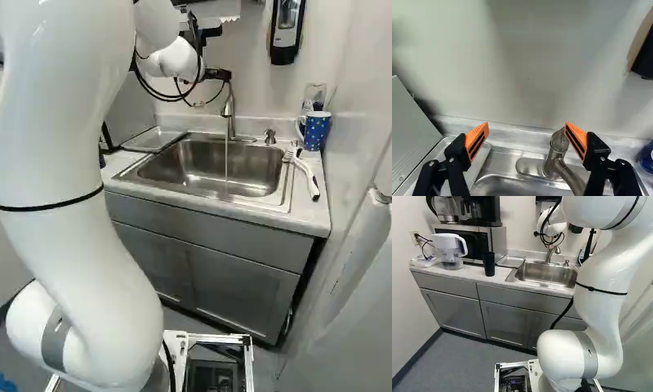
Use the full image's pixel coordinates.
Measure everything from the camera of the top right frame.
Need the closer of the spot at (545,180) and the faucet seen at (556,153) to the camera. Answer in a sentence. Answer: Pretty sure it's the faucet seen at (556,153).
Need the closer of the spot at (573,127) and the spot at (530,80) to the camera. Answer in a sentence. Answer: Pretty sure it's the spot at (573,127).
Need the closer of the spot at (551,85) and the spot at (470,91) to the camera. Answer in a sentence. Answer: Pretty sure it's the spot at (551,85).
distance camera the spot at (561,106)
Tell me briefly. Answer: Approximately 0.301 meters.
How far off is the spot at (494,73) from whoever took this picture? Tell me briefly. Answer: Roughly 0.273 meters from the viewpoint.
